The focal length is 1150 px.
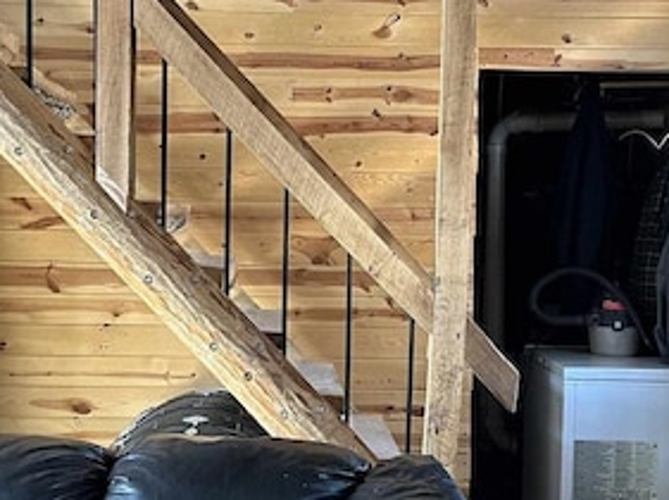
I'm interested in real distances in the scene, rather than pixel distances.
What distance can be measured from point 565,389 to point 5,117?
7.84ft

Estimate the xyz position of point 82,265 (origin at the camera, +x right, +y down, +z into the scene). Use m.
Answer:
(-1.10, 0.07, 5.07)

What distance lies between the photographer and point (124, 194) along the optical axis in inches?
141

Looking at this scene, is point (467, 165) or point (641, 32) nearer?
point (467, 165)

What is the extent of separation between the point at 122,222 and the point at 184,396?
1.23 m

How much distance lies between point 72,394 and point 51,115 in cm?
178

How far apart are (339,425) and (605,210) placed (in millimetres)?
2132

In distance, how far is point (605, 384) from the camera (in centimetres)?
457

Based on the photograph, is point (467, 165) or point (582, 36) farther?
point (582, 36)

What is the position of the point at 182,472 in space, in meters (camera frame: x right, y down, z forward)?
(-0.36, 0.53, 2.75)

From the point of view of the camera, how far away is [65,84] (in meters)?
5.04

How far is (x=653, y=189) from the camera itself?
5077 millimetres

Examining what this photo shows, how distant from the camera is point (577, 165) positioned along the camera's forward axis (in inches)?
205

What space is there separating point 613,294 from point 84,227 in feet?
8.07

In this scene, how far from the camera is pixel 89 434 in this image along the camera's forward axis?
16.7ft

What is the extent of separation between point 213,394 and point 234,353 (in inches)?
40.7

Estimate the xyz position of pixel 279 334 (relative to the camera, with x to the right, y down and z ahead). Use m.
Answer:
(-0.21, 0.33, 4.42)

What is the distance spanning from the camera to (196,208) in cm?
506

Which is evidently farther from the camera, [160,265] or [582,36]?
[582,36]

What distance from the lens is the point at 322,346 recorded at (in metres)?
5.14

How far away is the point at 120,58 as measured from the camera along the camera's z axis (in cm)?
357
